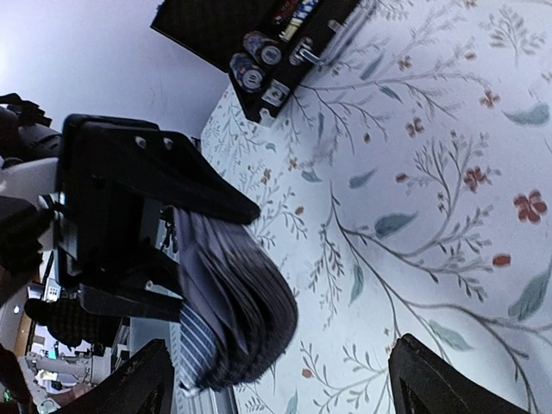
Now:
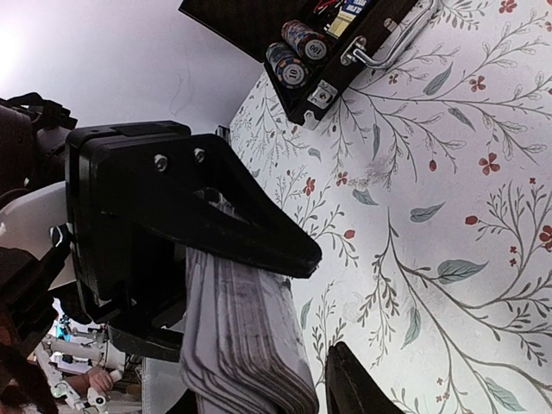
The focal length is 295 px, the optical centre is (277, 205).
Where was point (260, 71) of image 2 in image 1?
[226, 81]
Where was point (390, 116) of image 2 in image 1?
[332, 104]
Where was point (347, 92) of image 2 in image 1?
[298, 90]
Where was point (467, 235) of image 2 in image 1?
[398, 191]
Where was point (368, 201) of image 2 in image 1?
[314, 179]
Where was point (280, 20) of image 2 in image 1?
[242, 32]
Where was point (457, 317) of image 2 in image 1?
[396, 267]
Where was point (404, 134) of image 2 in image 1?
[343, 116]
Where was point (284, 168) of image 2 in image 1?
[245, 164]
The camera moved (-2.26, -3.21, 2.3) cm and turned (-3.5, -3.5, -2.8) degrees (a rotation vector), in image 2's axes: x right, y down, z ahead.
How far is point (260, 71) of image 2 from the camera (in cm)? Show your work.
In image 1: (226, 81)
Lens distortion: too large to triangulate
Depth: about 58.7 cm
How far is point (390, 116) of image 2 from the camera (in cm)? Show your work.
In image 1: (332, 104)
Lens distortion: too large to triangulate
Depth: about 22.5 cm
